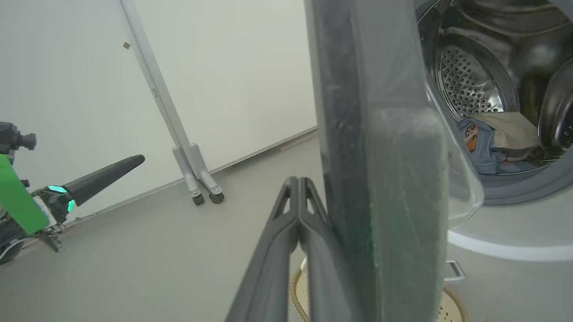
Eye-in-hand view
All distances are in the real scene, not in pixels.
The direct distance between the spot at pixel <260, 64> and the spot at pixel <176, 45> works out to 32 centimetres.
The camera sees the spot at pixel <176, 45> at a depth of 88 centimetres.
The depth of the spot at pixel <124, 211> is 109 centimetres.
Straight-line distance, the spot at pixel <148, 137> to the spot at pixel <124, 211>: 40 centimetres.
